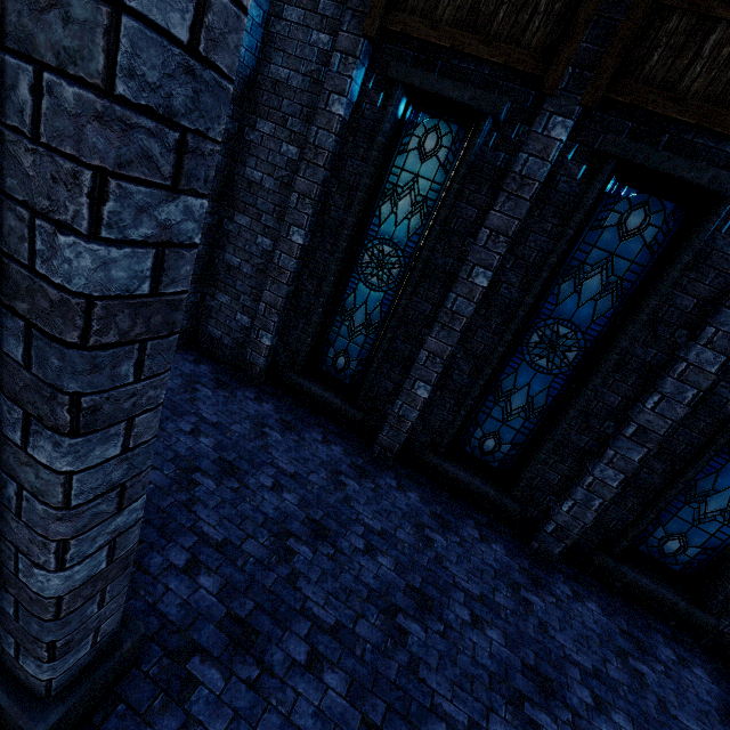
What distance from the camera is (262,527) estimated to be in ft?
14.5

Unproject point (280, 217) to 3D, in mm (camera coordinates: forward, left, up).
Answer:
(6164, 1435, 2495)

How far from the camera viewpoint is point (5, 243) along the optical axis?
1.27m

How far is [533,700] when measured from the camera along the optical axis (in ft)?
12.6

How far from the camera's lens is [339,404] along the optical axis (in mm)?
6660

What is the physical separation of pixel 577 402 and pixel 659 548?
110 inches

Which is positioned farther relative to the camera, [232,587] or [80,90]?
[232,587]

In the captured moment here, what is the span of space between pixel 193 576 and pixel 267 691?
124 centimetres

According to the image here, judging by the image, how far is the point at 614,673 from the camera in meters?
4.53

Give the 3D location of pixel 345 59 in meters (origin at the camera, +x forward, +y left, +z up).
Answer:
(5.16, 0.28, 4.31)

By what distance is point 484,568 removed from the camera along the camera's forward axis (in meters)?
5.22

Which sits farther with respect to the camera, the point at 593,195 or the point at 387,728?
the point at 593,195

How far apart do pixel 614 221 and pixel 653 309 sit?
128 centimetres

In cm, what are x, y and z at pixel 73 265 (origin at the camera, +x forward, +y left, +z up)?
(119, 95, 33)

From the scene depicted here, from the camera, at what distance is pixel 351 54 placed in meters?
5.11

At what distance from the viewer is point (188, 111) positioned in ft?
3.98

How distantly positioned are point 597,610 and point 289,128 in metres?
8.66

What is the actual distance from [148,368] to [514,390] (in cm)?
547

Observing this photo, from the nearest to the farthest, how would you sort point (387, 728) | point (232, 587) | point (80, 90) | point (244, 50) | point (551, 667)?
1. point (80, 90)
2. point (387, 728)
3. point (232, 587)
4. point (551, 667)
5. point (244, 50)

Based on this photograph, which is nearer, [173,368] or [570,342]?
[570,342]

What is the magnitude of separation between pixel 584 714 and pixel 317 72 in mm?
8774

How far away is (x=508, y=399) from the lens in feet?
19.6

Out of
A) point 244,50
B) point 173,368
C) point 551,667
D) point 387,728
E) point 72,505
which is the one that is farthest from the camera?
point 173,368
